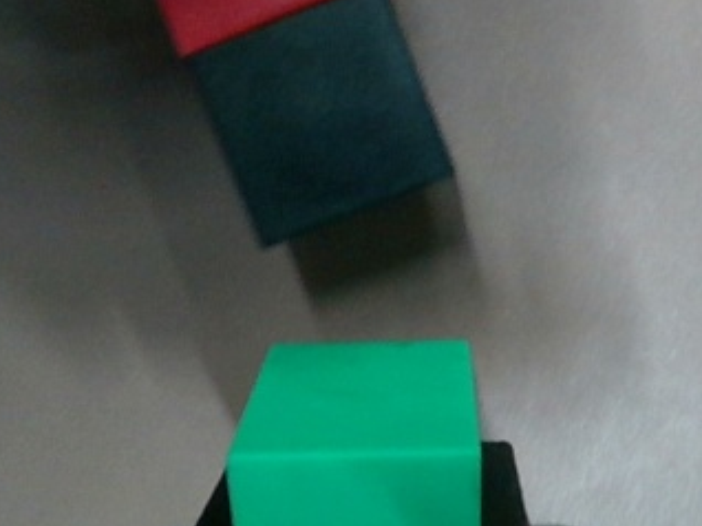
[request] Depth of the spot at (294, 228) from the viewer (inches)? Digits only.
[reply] 5.9
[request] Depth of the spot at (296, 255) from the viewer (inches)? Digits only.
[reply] 7.0
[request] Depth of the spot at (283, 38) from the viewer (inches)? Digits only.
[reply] 5.7
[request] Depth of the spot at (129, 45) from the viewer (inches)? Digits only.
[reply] 6.9
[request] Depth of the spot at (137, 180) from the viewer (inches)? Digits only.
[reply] 7.0
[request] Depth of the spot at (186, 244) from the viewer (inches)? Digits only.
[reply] 7.1
